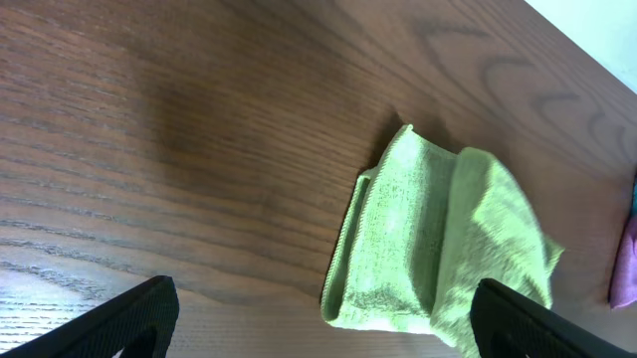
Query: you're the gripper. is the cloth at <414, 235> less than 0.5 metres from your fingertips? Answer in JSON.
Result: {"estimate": true}
